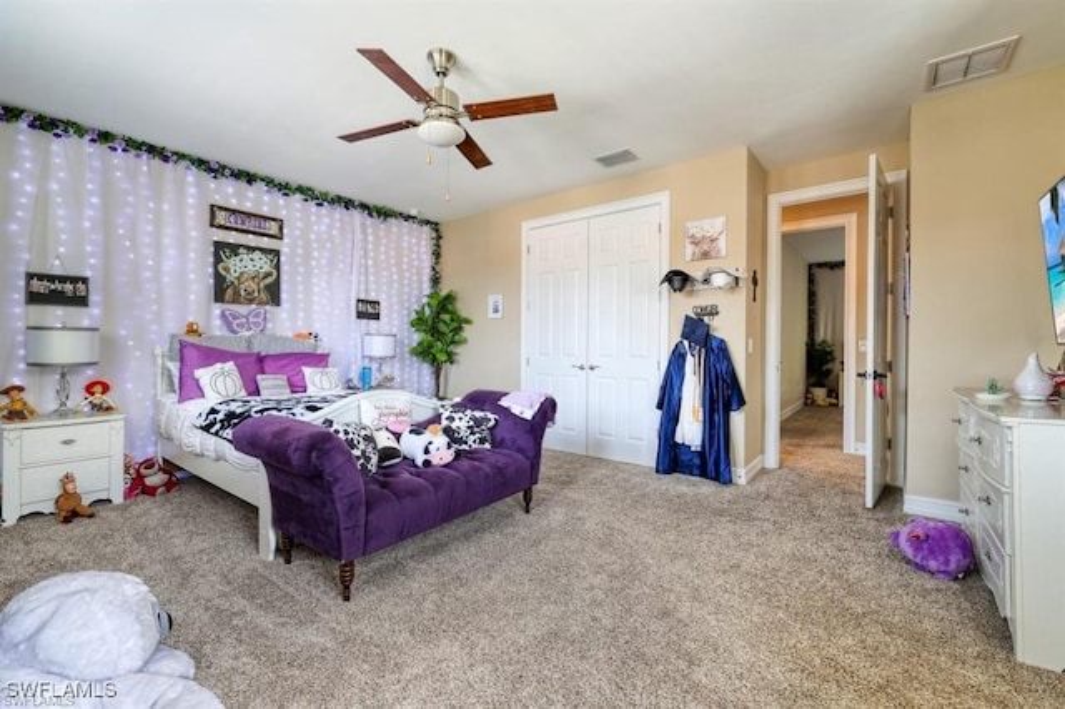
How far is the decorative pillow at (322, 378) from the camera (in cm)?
418.4
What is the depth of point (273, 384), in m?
3.912
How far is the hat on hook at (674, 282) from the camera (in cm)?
396.7
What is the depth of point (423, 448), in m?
2.705
